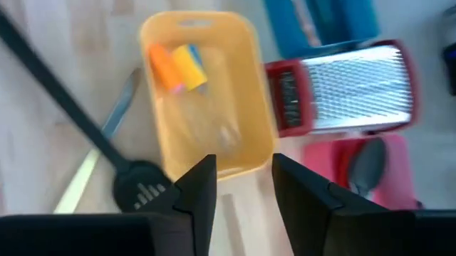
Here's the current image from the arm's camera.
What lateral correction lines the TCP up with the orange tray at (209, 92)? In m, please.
From here, 0.038 metres left.
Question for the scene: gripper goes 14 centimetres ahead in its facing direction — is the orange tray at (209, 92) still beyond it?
yes
